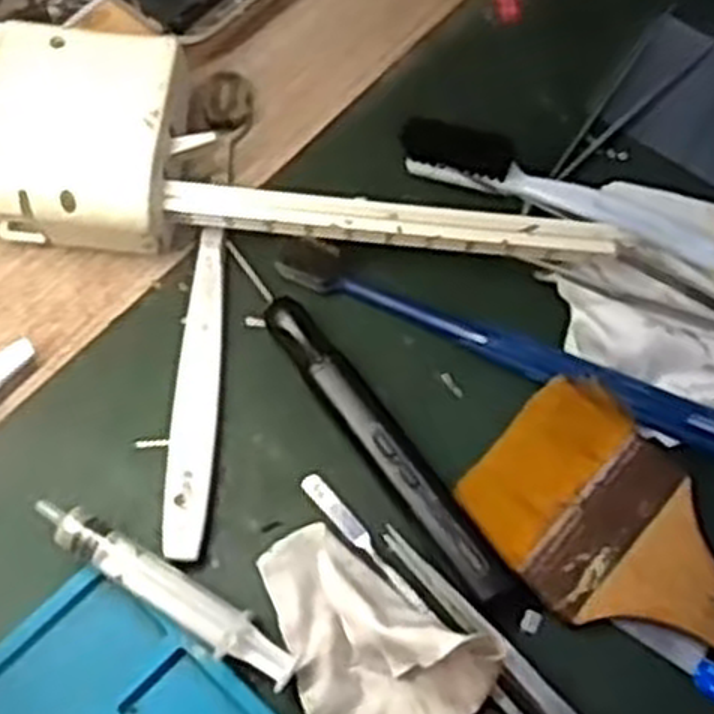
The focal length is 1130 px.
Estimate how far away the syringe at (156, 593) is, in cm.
34.5
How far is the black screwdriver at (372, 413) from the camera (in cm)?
36.7
